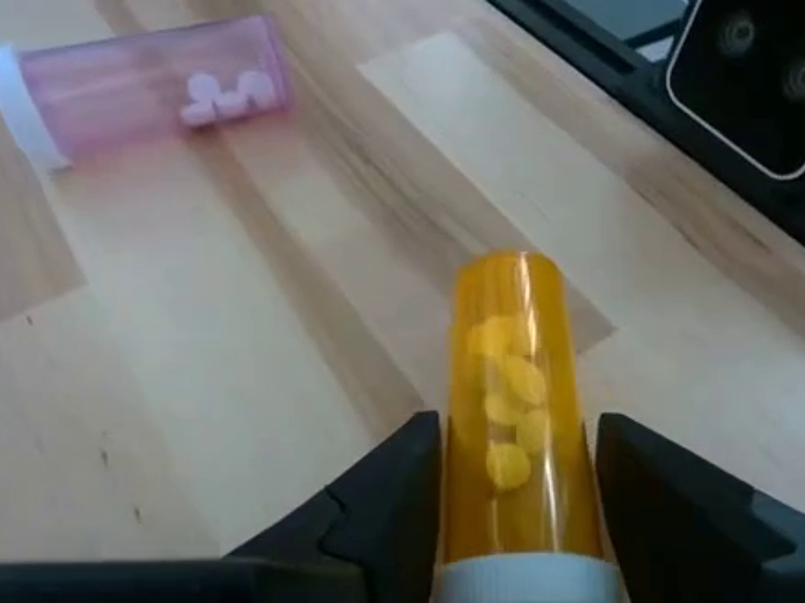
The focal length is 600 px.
Q1. How far are the tips of the gripper jaws from the small orange medicine bottle near (528, 581) (cm)? Digits only.
A1. 3.1

